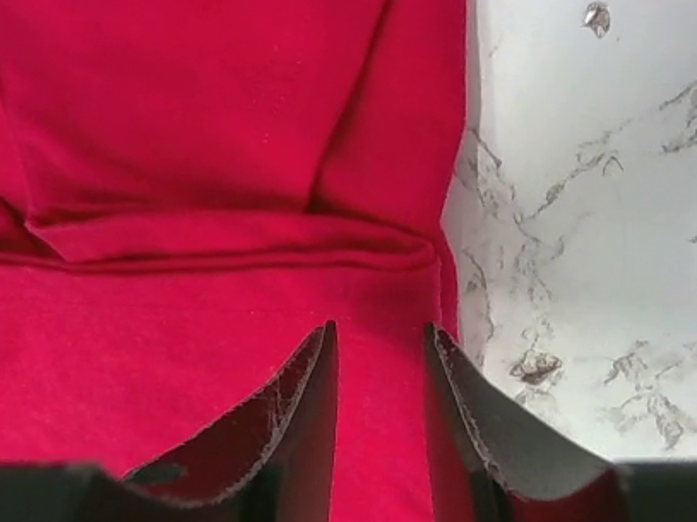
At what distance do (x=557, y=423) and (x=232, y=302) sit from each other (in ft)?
0.300

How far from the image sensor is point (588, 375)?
0.525 feet

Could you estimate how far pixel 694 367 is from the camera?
0.486 feet

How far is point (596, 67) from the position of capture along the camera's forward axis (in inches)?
5.28

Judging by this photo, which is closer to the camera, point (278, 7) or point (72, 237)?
point (278, 7)

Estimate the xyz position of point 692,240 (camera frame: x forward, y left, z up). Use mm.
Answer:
(138, -74, 4)

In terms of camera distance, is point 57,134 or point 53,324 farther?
point 53,324

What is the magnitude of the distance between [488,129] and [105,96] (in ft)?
0.334

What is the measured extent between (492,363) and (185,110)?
0.101 m

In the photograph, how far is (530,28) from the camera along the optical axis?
0.449 ft

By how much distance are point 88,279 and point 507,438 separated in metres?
0.155

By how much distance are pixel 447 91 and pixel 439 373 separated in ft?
0.211

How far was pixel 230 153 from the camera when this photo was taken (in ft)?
0.556

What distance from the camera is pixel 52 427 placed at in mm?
246

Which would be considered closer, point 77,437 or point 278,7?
point 278,7

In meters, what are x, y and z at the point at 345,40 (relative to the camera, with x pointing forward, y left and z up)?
(0.148, 0.001, 0.049)

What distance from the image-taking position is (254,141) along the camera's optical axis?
0.165 meters

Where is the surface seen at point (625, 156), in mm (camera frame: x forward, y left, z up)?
(138, -59, 22)

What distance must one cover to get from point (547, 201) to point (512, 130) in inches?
0.70

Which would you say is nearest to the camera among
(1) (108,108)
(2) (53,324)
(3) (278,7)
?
(3) (278,7)

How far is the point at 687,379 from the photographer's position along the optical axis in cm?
15.0

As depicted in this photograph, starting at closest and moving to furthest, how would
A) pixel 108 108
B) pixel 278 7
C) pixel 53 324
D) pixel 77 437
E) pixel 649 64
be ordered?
pixel 649 64, pixel 278 7, pixel 108 108, pixel 53 324, pixel 77 437

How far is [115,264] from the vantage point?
196mm
